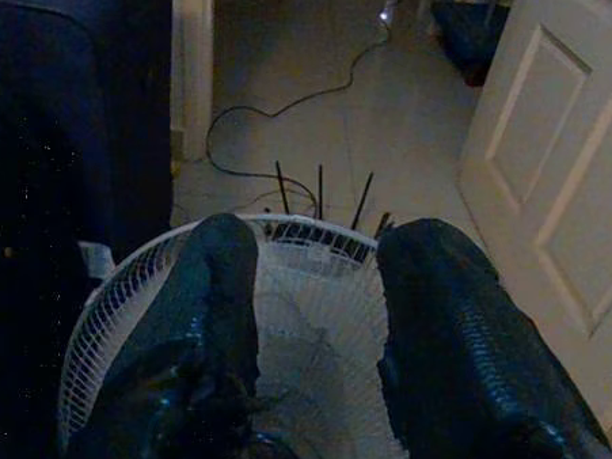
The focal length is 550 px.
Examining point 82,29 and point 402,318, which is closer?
point 402,318

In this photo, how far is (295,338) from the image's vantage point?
530mm

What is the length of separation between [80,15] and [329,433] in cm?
47.6

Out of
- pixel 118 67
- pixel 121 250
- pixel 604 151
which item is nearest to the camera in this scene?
pixel 118 67

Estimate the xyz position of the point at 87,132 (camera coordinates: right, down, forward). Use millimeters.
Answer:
(-245, -108, 605)

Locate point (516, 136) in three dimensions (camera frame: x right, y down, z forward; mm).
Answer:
(429, -190, 1146)

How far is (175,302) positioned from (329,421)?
1.575 ft

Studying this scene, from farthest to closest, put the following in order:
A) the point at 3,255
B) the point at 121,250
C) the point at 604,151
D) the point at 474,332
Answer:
the point at 604,151 > the point at 121,250 > the point at 3,255 > the point at 474,332

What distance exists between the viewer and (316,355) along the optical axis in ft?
1.727

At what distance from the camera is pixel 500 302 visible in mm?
74

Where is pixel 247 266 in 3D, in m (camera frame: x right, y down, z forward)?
(-0.009, 0.006, 0.086)

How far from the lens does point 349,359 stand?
518 mm

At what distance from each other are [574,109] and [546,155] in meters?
0.105

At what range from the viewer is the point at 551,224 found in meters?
1.028

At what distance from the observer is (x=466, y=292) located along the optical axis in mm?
74

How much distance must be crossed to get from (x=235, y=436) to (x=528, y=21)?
1218 mm

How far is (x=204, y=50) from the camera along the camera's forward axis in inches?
46.51

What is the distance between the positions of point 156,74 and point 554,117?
2.334 feet

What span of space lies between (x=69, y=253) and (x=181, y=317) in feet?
1.955

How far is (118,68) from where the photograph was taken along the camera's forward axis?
1.991 feet

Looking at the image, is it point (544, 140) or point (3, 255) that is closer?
point (3, 255)

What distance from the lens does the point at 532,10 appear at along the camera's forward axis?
1099mm

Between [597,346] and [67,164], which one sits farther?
[597,346]
